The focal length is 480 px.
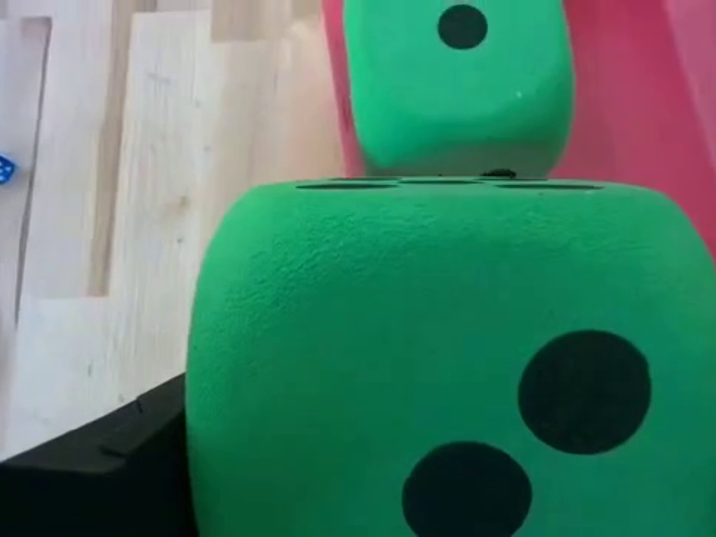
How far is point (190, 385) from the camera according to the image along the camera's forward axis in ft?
0.23

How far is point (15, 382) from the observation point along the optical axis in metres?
0.24

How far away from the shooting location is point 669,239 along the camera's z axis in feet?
0.20

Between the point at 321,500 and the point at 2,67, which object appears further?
the point at 2,67

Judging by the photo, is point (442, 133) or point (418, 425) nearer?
point (418, 425)

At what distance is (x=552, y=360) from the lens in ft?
0.20

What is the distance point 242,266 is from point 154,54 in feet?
0.81

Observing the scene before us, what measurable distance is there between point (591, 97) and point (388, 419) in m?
0.23

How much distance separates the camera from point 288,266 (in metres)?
0.06

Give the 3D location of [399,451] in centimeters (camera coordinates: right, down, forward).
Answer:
(0.6, 2.4, 6.4)

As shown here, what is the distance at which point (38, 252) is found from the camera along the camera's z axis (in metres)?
0.25

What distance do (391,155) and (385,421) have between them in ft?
0.39

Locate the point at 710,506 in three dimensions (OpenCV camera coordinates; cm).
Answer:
(4.9, 3.3, 6.2)

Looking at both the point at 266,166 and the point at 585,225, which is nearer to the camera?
the point at 585,225

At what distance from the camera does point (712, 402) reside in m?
0.06

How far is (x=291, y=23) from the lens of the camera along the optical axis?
0.26m

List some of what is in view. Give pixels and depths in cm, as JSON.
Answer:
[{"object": "green die", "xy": [458, 366], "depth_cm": 6.2}]

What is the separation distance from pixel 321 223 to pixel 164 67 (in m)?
0.24
